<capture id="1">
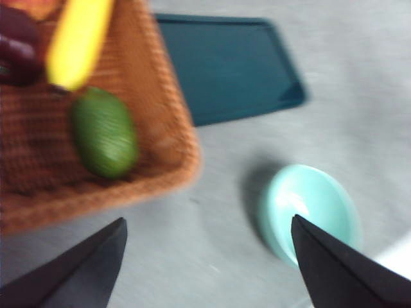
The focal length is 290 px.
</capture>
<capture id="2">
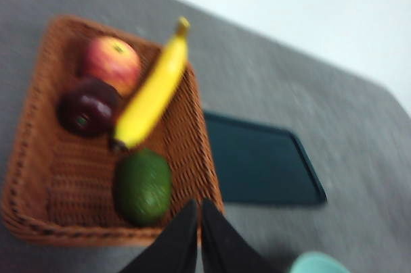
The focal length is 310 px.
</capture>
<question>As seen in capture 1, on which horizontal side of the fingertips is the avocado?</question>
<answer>Left.</answer>
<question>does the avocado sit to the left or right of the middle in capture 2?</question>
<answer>Left.</answer>
